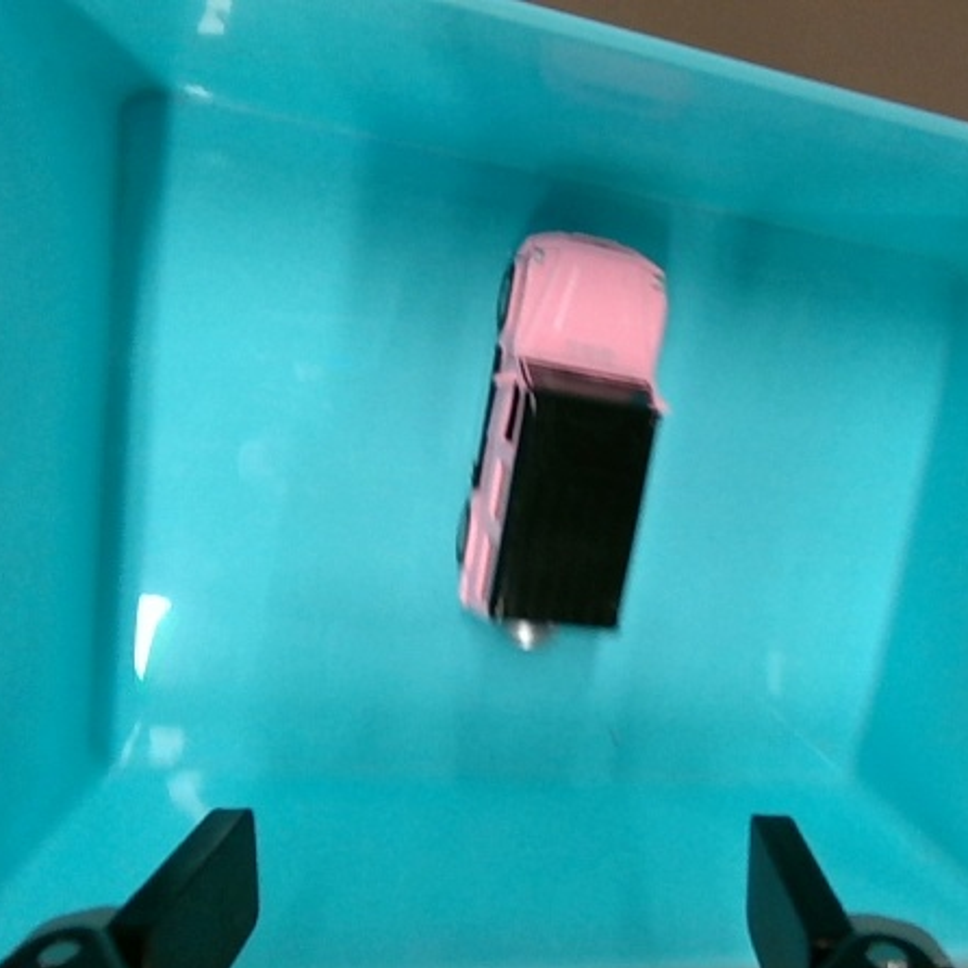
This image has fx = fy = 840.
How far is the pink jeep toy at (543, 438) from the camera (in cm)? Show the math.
Actual size ≈ 5.5 cm
Edges: (484, 429), (646, 456)
Size in pixels = √((646 − 484)² + (456 − 429)²) = 164 px
Distance from the camera = focal length × actual size ÷ size in pixels = 840 × 5.5 ÷ 164 = 28.2 cm
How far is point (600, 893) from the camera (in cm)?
26.7
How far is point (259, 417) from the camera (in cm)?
27.8
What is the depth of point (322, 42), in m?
0.207
